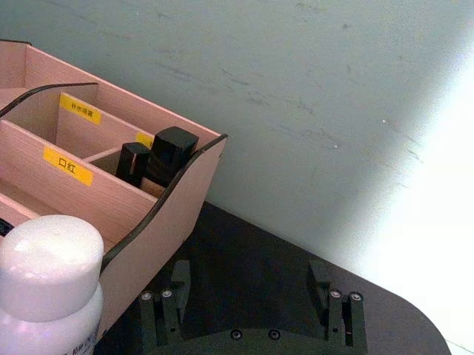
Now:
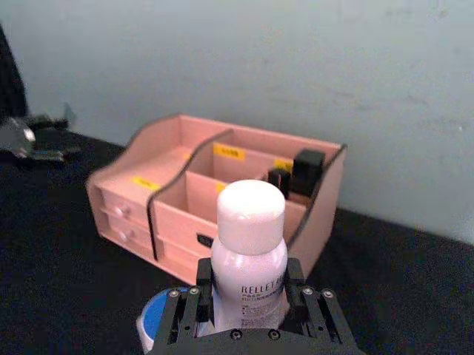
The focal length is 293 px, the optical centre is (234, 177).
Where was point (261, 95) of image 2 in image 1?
[148, 54]
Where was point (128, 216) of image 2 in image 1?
out of view
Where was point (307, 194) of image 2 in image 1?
[164, 183]
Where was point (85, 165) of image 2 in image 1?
out of view
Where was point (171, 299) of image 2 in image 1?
on the gripper
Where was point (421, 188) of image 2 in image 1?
[291, 197]
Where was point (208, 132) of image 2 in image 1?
[64, 77]
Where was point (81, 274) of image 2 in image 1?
out of view
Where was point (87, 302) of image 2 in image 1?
out of view
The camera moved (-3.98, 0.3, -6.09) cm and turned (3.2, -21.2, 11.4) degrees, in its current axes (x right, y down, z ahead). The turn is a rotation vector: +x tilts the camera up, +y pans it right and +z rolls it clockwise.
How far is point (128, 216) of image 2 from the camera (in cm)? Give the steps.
In image 1: out of view, so can't triangulate
Depth by eye ≈ 37.4 cm
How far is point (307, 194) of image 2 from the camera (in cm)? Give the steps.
In image 1: (164, 183)
Lens distortion: small
With the camera's turn undone = (164, 183) rotated by (-3.2, 21.2, -11.4) degrees = (277, 202)
Parallax in x = 277 − 307 = -30 px
Pixels from centre = 277 − 234 = 43 px
Depth = (focal length × move right − pixels from centre × move ahead) / parallax = (293 × (-3.98) − 43 × (-6.09)) / (-30) = (-1166.14 − (-261.87)) / (-30) = -904.27 / (-30) = 30.1 cm
